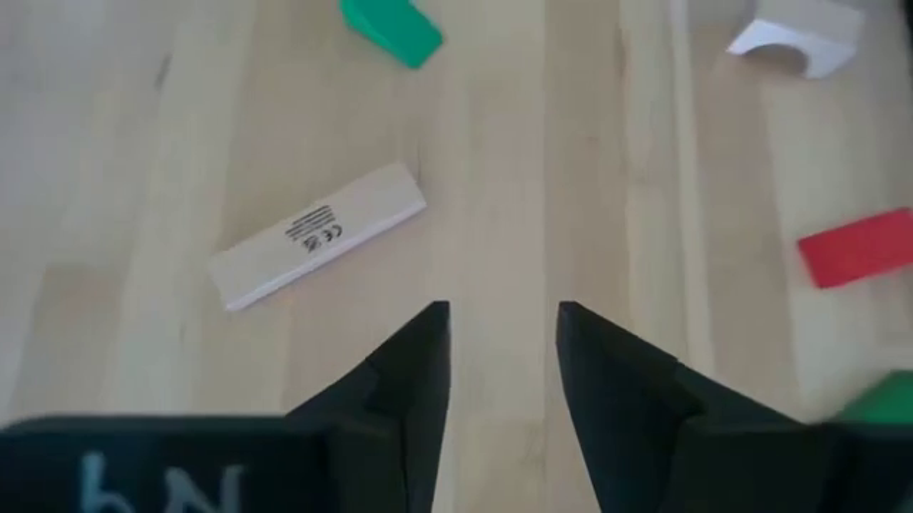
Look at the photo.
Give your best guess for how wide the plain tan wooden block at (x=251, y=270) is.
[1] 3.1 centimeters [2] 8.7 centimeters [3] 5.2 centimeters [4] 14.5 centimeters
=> [1]
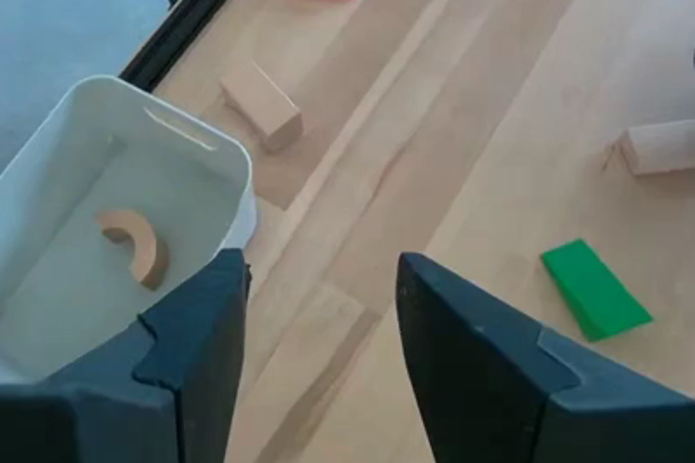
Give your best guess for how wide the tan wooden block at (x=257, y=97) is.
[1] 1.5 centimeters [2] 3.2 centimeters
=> [2]
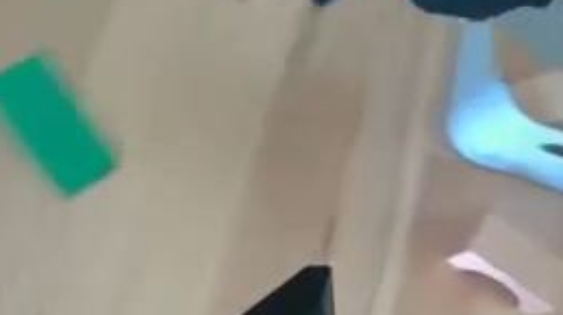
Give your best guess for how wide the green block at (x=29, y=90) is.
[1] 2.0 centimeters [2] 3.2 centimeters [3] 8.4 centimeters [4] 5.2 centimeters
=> [2]
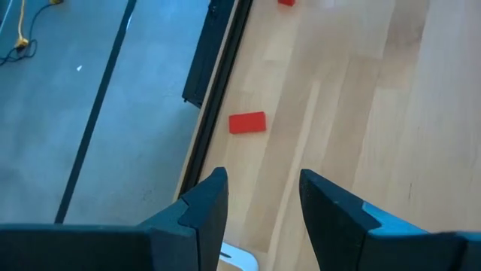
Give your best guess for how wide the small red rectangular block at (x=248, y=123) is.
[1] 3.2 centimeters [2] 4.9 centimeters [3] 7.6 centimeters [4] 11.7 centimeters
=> [1]
